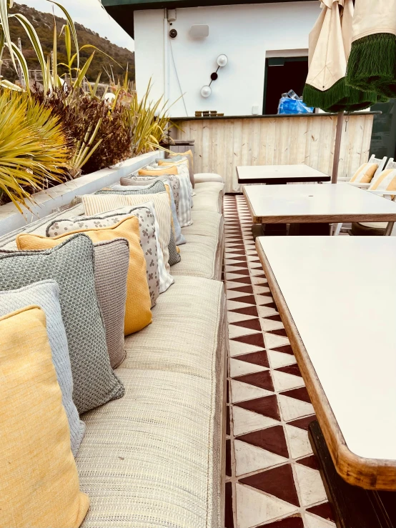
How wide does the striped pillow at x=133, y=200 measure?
0.46 m

